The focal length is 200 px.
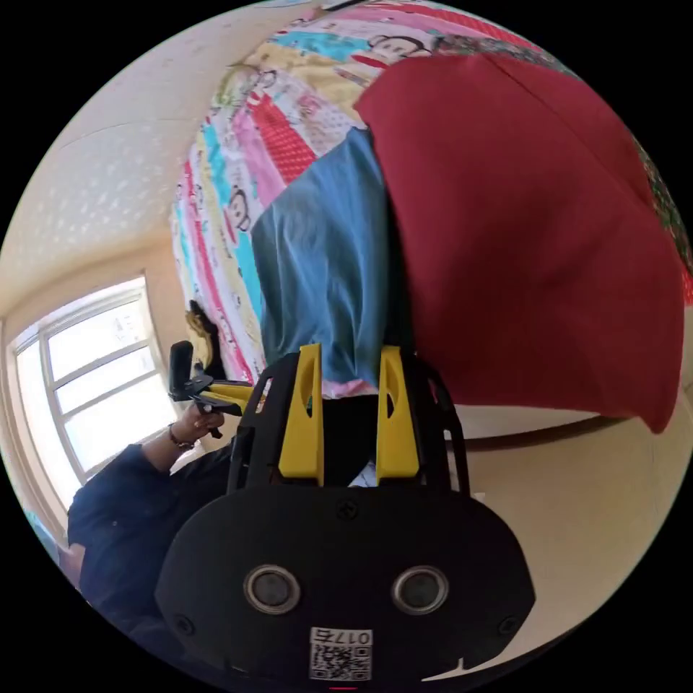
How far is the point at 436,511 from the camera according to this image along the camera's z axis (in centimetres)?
4.3

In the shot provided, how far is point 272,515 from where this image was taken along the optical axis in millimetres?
42

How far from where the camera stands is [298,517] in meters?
0.042

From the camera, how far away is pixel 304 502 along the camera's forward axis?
4.6cm

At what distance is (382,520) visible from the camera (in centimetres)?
4.1

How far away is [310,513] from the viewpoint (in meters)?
0.043
